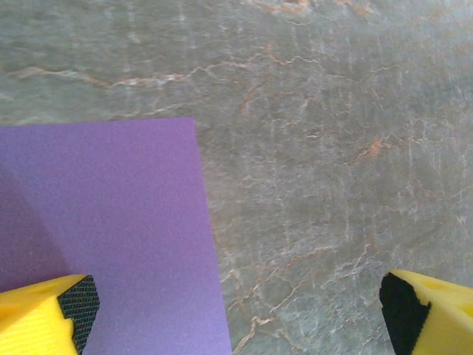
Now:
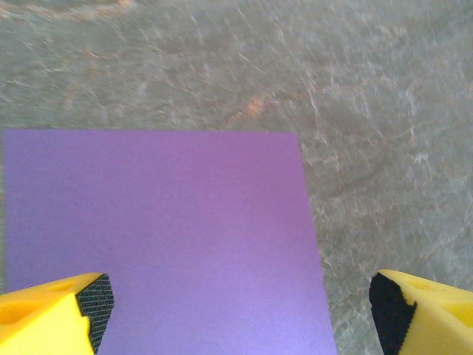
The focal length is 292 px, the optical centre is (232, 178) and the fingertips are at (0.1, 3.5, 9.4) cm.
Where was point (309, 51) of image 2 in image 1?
[414, 99]
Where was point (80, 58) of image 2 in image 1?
[261, 56]
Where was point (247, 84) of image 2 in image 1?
[373, 122]
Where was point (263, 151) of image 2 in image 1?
[374, 194]
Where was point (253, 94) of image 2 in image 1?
[375, 133]
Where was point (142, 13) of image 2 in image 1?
[313, 21]
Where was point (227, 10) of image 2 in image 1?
[370, 39]
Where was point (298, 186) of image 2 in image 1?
[390, 233]
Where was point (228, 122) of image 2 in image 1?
[356, 159]
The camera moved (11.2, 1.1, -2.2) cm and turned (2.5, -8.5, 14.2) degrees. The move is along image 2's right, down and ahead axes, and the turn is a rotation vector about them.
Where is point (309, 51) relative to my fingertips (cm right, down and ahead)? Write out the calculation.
Match in image 1: (414, 99)
Lens distortion: small
With the camera's turn undone = (414, 99) rotated by (-2.5, 8.5, -14.2) degrees = (450, 53)
Parallax in x = 450 - 309 = 141 px
Pixels from centre = 450 - 232 = 218 px
Depth = (focal length · move right - pixels from centre · move ahead) / parallax = (292 · 11.2 - 218 · (-2.2)) / 141 = (3270.4 - (-479.6)) / 141 = 3750 / 141 = 26.6 cm
Right of the camera = (x - centre x) · depth / focal length = (309 - 232) · 26.6 / 292 = 7.0 cm
Down from the camera = (y - centre y) · depth / focal length = (51 - 178) · 26.6 / 292 = -11.6 cm
From the fingertips = (right, down, depth) - fingertips = (7.0, -11.6, 26.6) - (0.1, 3.5, 9.4) = (6.9, -15.1, 17.2) cm
Would the fingertips close on that exact spot? no
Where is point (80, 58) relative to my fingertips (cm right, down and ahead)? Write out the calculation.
Match in image 1: (261, 56)
Lens distortion: small
With the camera's turn undone = (261, 56) rotated by (-2.5, 8.5, -14.2) degrees = (275, 60)
Parallax in x = 275 - 80 = 195 px
Pixels from centre = 275 - 232 = 43 px
Depth = (focal length · move right - pixels from centre · move ahead) / parallax = (292 · 11.2 - 43 · (-2.2)) / 195 = (3270.4 - (-94.6)) / 195 = 3365 / 195 = 17.3 cm
Right of the camera ≈ -9.2 cm
Down from the camera ≈ -7.2 cm
From the fingertips = (right, down, depth) - fingertips = (-9.2, -7.2, 17.3) - (0.1, 3.5, 9.4) = (-9.3, -10.7, 7.9) cm
Would the fingertips close on that exact spot? no
